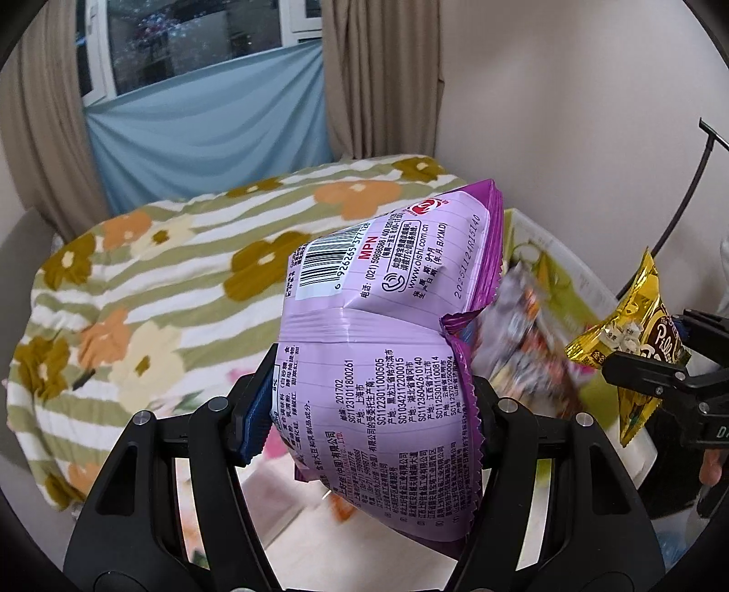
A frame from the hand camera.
The camera sees the spot at pixel column 489, row 413 at a depth of 7 cm.
Of the spot at pixel column 145, row 375 and the spot at pixel column 249, row 136, the one sitting further away is the spot at pixel column 249, row 136.
The spot at pixel column 557, row 176 has a depth from the camera of 74 cm.
The distance between the lens and the spot at pixel column 363, row 110 is 107 cm.
Measured from the camera, the spot at pixel column 260, row 441 is 7 cm away.
